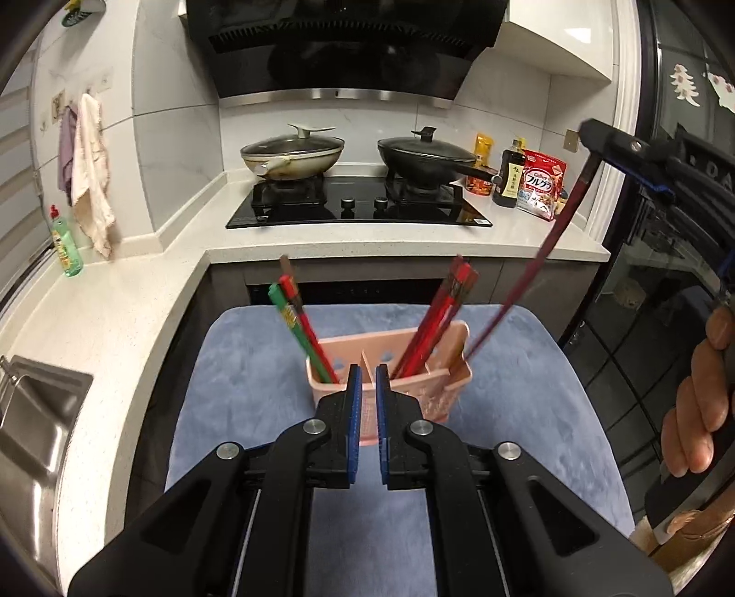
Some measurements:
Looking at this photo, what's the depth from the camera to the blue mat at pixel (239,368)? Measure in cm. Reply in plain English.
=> Around 41.2 centimetres.
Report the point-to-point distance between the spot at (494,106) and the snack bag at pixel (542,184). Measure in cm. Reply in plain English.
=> That's roughly 42.5 centimetres.
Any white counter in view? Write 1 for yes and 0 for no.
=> 1
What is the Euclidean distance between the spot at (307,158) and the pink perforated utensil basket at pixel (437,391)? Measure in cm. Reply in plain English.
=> About 65.3 centimetres.
